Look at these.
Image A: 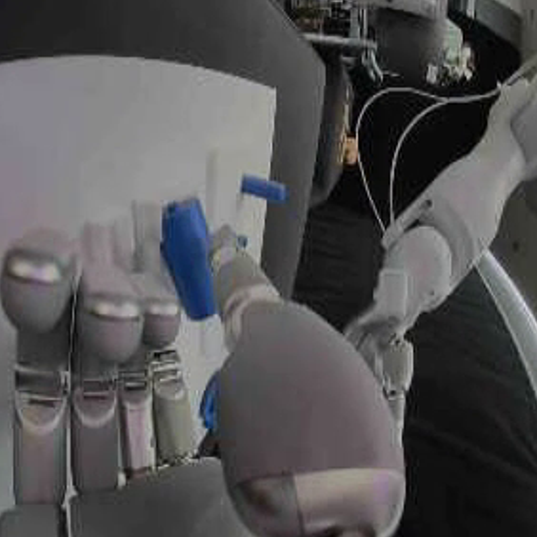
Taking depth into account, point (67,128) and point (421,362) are 1614 millimeters apart.
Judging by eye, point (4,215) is 62 millimeters from the camera.
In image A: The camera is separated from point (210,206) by 208 millimeters.
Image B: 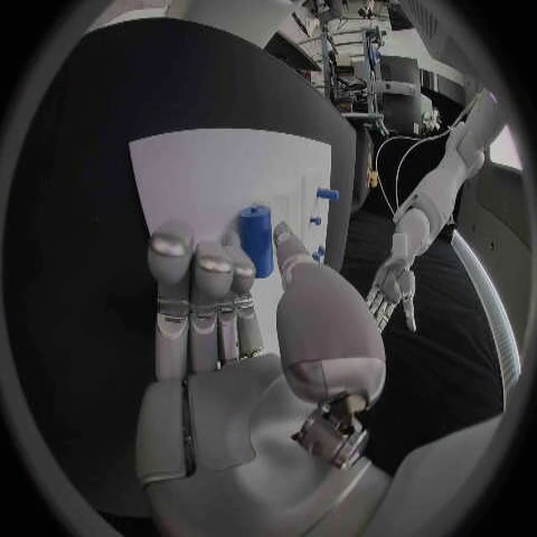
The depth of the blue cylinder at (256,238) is 140 millimeters.
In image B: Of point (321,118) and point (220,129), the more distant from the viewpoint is point (321,118).
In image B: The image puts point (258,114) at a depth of 133 millimeters.
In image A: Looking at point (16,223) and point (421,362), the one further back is point (421,362).
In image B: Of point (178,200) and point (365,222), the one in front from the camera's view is point (178,200).
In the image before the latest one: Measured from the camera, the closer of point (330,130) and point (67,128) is point (67,128).
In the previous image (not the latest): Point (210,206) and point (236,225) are 61 millimeters apart.
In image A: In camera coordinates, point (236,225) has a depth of 266 millimeters.
